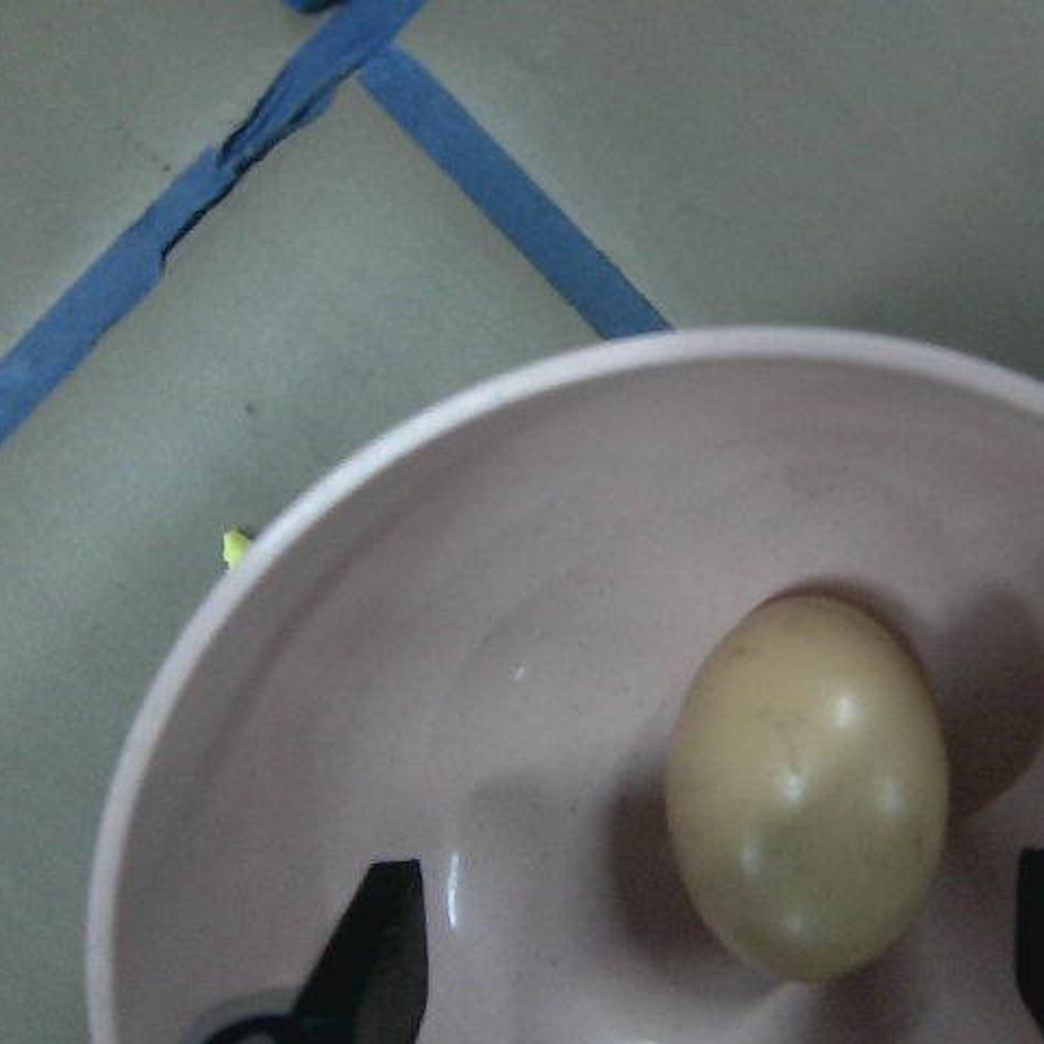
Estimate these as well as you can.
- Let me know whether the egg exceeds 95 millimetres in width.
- Nope
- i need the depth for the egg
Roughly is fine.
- 141 millimetres
